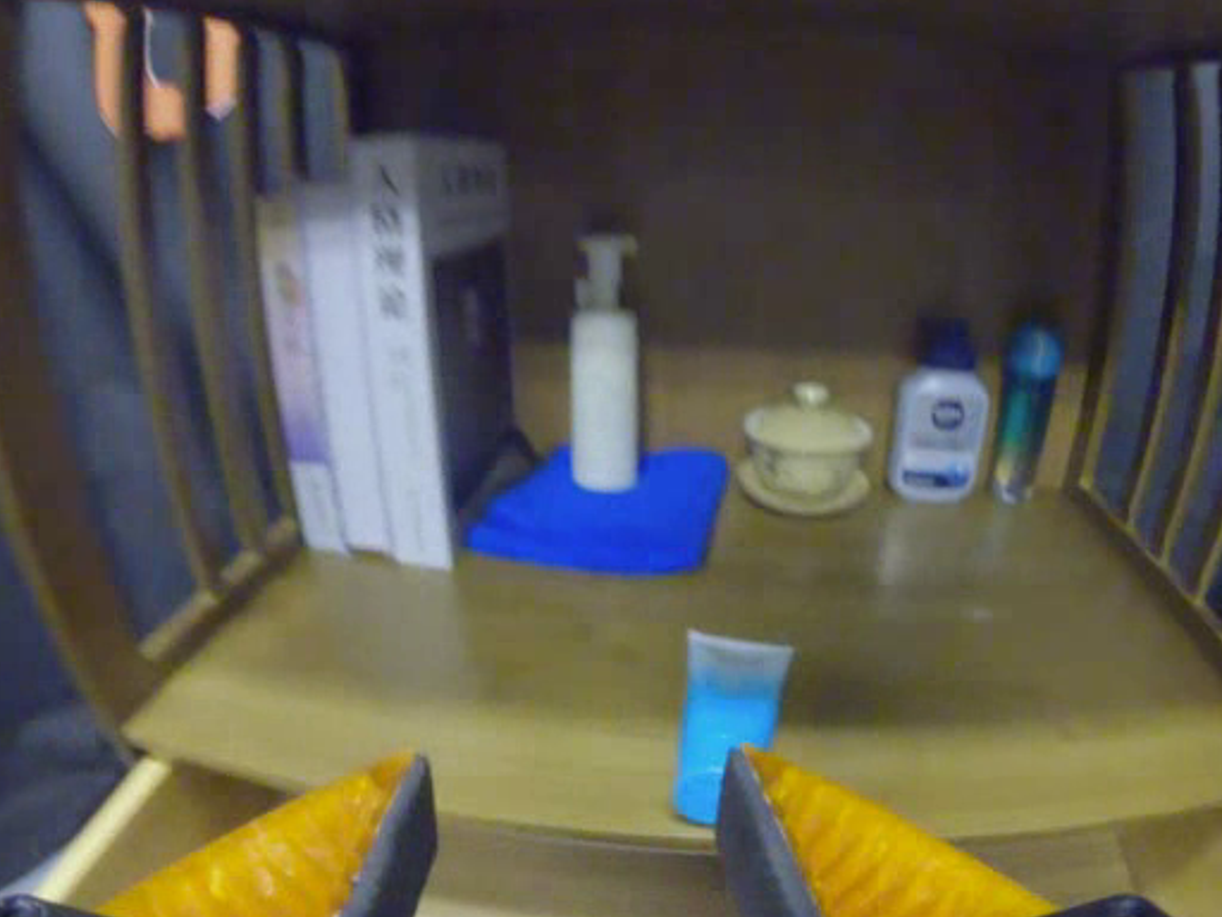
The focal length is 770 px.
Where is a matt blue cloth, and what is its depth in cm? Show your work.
Position in the image: (631, 531)
Opposite edges: (483, 512), (717, 512)
Size in pixels = 717 - 483 = 234 px
Physical size ≈ 13.9 cm
Depth = focal length × physical size / size in pixels = 770 × 13.9 / 234 = 45.7 cm
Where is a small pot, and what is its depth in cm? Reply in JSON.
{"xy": [800, 435], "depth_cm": 45.7}
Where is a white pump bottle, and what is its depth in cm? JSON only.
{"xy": [600, 323], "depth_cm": 47.6}
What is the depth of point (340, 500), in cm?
43.1
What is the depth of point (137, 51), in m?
0.252
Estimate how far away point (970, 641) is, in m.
0.342
